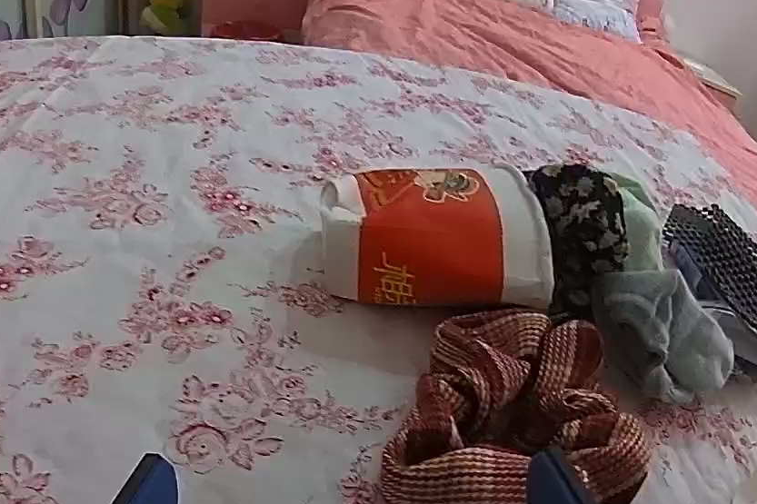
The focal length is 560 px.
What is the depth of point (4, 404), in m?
0.160
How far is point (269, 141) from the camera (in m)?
0.302
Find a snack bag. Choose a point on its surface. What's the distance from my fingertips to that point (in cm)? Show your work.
Where the fingertips would meet: pixel (353, 461), depth ≈ 13.1 cm
Snack bag: pixel (404, 236), depth ≈ 20.1 cm
Forward = object depth - fingertip depth = 20.1 - 13.1 = 7.0 cm
Right of the fingertips ≈ 1.8 cm
Down from the fingertips ≈ -6.3 cm
Distance = √(forward² + right² + down²) = √(7.0² + 1.8² + (-6.3)²) = 9.6 cm
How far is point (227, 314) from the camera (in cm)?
20.6
